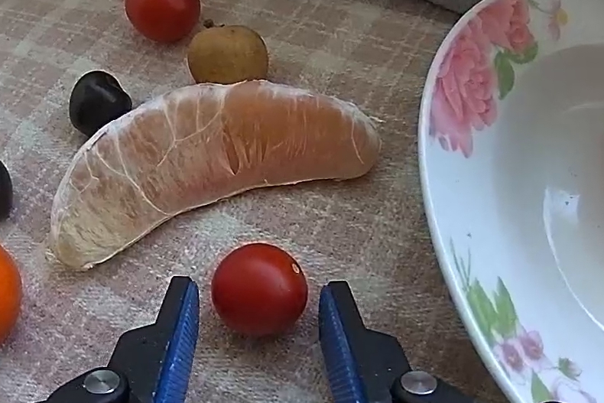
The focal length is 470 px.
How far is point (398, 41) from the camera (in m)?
0.179
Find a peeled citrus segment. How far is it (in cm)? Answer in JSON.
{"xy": [201, 144], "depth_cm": 14.4}
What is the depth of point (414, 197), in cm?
14.2
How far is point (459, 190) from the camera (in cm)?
10.9
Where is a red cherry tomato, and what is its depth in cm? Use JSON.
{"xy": [260, 290], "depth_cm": 11.4}
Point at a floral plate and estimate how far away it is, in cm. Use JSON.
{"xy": [537, 151], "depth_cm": 13.0}
